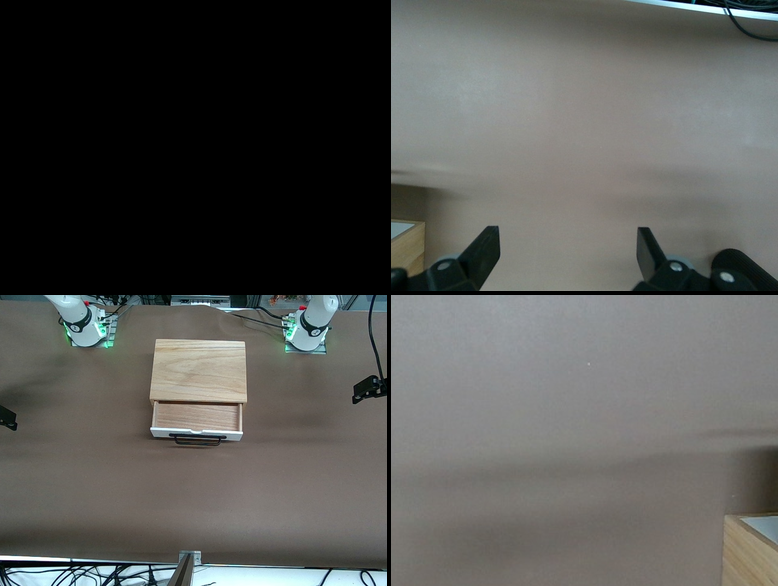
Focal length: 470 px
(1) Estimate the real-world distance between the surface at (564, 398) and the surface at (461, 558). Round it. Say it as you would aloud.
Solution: Twenty-five centimetres.
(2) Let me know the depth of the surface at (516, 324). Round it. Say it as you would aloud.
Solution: Fifty-six centimetres.
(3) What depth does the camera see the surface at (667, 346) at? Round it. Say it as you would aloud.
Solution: Fifty-nine centimetres.
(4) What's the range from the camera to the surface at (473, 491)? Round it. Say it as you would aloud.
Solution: Fifty-eight centimetres.
